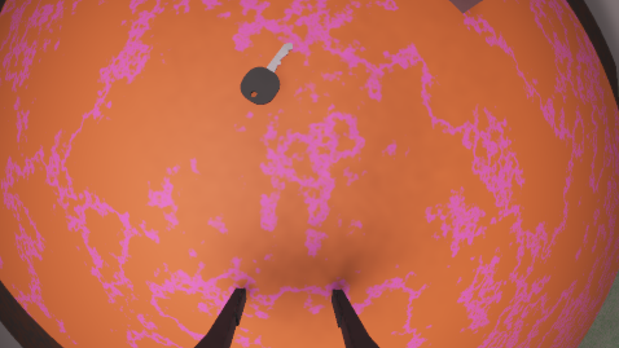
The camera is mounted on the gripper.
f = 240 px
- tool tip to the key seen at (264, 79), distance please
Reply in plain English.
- 14.7 centimeters in a straight line.
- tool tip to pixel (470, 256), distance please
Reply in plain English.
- 16.0 centimeters in a straight line.
